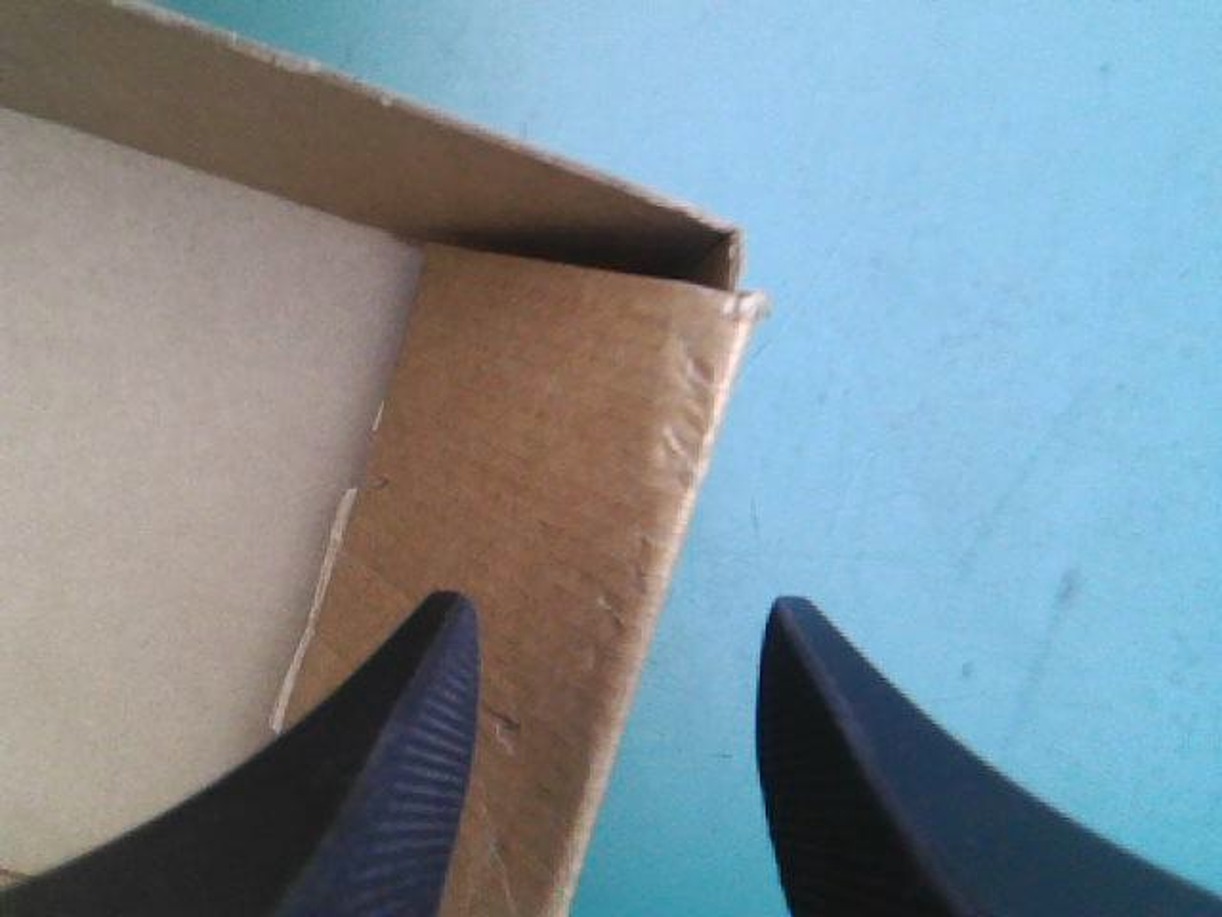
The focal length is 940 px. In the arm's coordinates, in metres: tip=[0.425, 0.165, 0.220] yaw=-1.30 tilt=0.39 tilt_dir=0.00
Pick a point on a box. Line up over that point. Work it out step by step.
Box: pixel (350, 354)
Spot straight below the gripper: (598, 618)
Offset right in the picture ~ -0.054 m
Offset up in the picture ~ 0.047 m
Picture right, in the arm's axes = (cos(yaw), sin(yaw)) = (cos(-1.30), sin(-1.30)) = (0.267, -0.964)
Picture up, in the arm's axes = (-sin(yaw), cos(yaw)) = (0.964, 0.267)
Move = offset right * picture right + offset up * picture up = -0.054 * (0.267, -0.964) + 0.047 * (0.964, 0.267) = (0.031, 0.065) m
New position = tip + move = (0.425, 0.165) + (0.031, 0.065) = (0.456, 0.230) m
Distance to move = sqrt(0.031**2 + 0.065**2) = 0.072 m
Lined up to begin with (within 0.02 m)? 0.072 >= 0.02, so no
